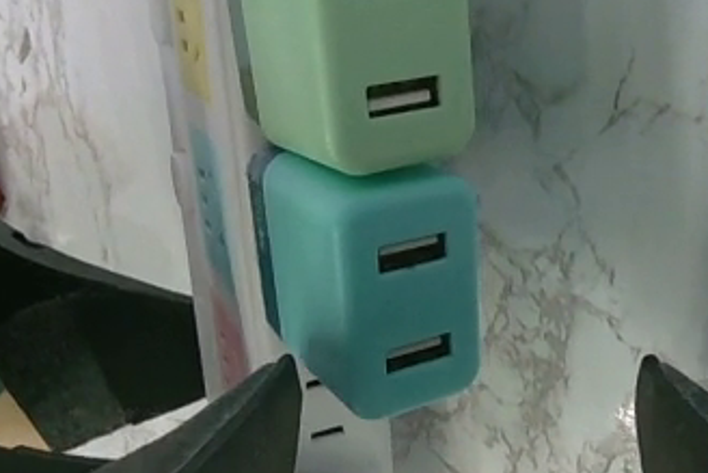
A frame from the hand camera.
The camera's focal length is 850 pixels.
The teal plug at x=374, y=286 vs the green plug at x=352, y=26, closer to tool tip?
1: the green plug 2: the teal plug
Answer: 2
